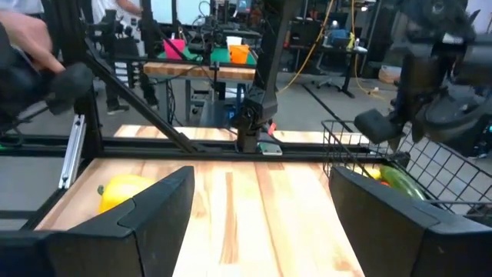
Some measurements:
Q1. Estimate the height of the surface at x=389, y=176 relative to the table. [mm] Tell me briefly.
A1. It's 31 mm up.

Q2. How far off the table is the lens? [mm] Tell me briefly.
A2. It's 326 mm up.

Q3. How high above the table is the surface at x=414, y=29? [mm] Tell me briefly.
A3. It's 326 mm up.

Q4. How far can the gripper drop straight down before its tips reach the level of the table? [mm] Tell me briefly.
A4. The drop is 263 mm.

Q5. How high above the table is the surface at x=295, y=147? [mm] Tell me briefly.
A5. It's 20 mm up.

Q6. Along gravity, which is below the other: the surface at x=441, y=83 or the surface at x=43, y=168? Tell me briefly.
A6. It's the surface at x=43, y=168.

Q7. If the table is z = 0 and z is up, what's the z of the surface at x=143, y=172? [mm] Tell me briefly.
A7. Its height is 0 mm.

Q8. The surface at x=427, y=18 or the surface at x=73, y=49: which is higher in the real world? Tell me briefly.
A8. The surface at x=427, y=18 is higher.

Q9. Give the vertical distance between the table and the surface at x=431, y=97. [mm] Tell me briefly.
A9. Its height is 238 mm.

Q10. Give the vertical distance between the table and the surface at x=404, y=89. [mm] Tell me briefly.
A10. It's 241 mm up.

